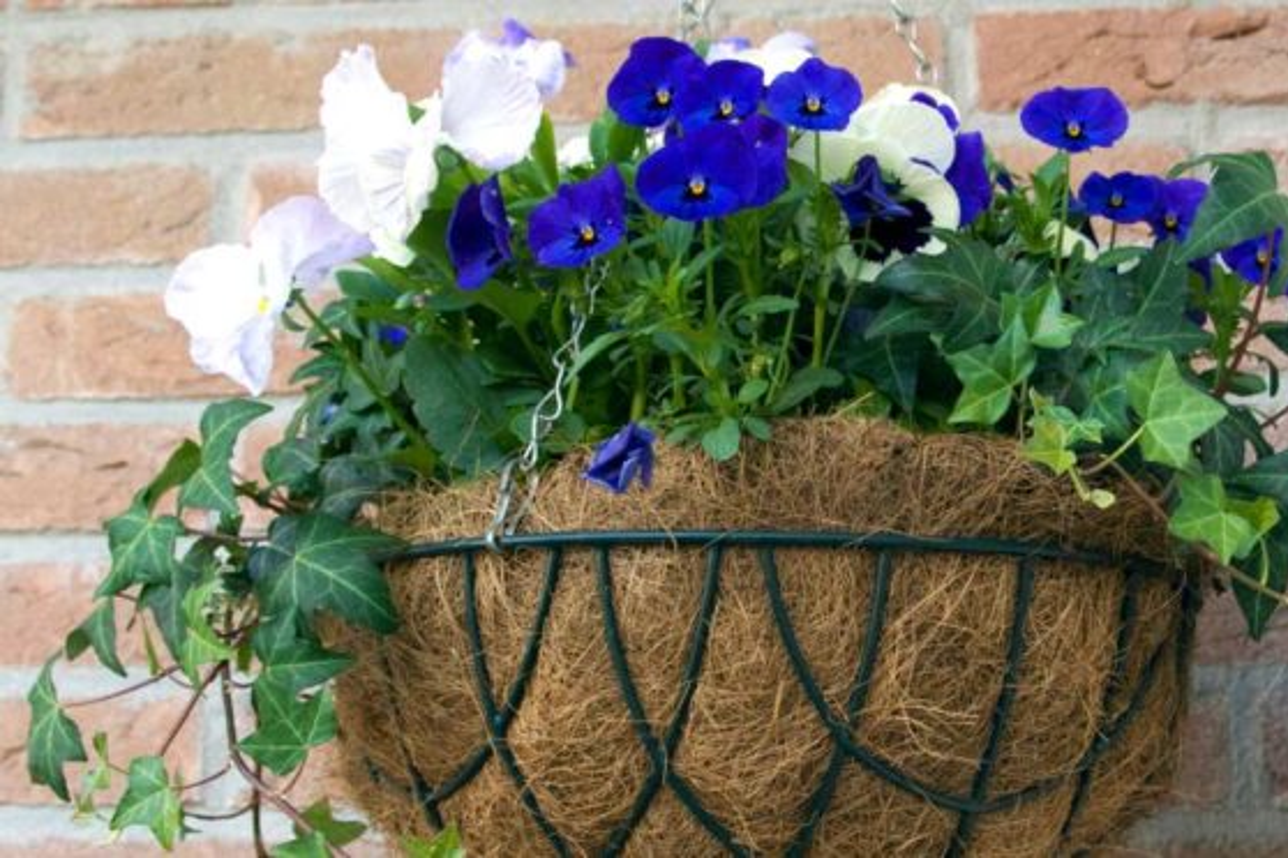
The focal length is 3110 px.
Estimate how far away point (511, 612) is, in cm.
109.4
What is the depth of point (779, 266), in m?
1.152
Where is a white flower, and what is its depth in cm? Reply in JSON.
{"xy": [257, 287], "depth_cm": 114.8}
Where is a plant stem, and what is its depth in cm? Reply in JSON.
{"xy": [363, 374], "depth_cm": 117.3}
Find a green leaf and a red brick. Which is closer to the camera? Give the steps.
Green leaf: pixel (959, 289), depth ≈ 113.7 cm
Red brick: pixel (208, 81), depth ≈ 151.5 cm
Compare the depths: 113.7 < 151.5
Closer: green leaf
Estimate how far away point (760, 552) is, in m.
1.074
